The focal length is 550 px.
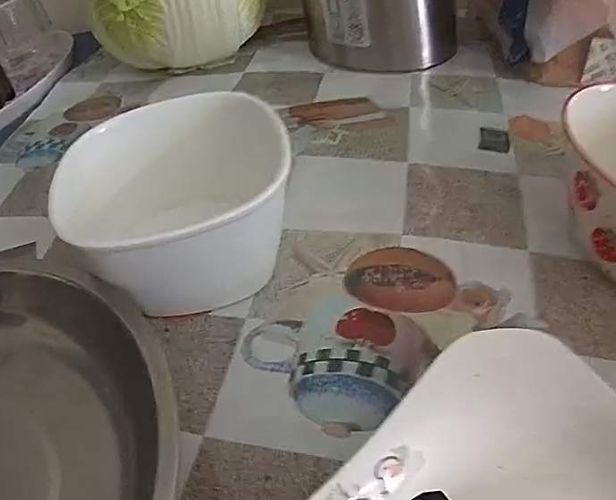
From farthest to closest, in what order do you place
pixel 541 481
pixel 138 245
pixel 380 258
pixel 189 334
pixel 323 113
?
pixel 323 113
pixel 380 258
pixel 189 334
pixel 138 245
pixel 541 481

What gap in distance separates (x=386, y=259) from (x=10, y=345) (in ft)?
0.646

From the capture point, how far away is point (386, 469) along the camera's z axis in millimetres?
175

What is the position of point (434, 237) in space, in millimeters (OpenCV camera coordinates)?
(65, -8, 279)

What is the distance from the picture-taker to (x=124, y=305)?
0.722 feet

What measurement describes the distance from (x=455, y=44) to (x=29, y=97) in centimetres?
37.8

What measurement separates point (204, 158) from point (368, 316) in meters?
0.125

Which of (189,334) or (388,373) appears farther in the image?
(189,334)

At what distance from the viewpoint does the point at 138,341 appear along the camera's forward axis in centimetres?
20.4

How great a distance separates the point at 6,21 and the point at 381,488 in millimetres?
552

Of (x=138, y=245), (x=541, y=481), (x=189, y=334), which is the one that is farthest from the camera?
(x=189, y=334)

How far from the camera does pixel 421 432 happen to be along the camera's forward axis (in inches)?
7.13

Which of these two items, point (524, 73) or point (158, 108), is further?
point (524, 73)

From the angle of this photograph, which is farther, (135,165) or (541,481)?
(135,165)

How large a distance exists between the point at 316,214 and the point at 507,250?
0.339ft

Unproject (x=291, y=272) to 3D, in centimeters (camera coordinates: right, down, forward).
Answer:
(-0.8, 1.1, 27.1)

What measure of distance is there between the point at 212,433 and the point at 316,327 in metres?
0.067

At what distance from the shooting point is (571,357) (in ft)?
0.608

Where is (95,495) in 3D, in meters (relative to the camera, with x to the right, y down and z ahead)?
(-0.082, 0.097, 0.191)

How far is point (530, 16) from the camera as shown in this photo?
0.344m

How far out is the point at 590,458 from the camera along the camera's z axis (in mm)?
173

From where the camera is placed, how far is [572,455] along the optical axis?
17.7cm

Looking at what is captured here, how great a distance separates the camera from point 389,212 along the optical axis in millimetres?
295
